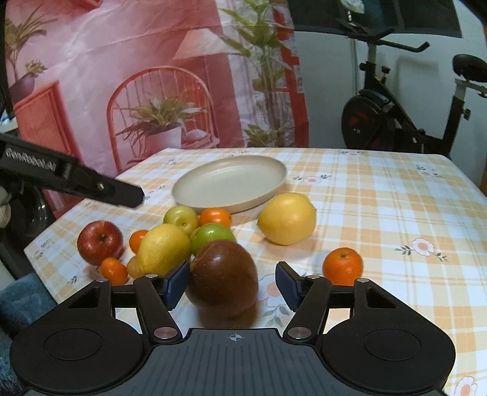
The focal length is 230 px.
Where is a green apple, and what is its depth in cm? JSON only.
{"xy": [212, 231], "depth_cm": 22.9}
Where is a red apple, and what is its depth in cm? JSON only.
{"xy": [100, 241], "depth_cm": 25.6}
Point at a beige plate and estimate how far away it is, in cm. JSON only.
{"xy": [239, 183], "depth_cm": 40.0}
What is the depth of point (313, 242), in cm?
24.5
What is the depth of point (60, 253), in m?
0.33
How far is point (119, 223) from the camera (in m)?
0.38
